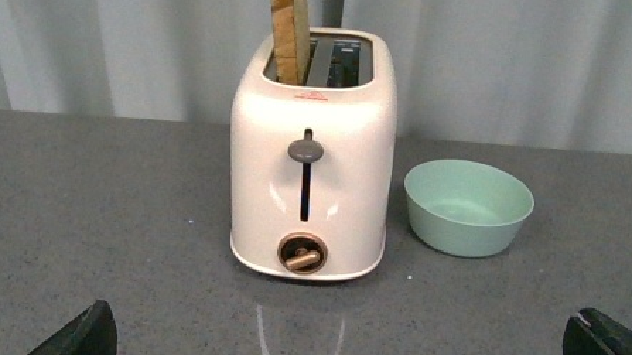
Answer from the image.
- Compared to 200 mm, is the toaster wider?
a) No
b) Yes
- a) No
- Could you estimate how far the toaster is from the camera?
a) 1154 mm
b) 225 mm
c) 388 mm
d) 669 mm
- c) 388 mm
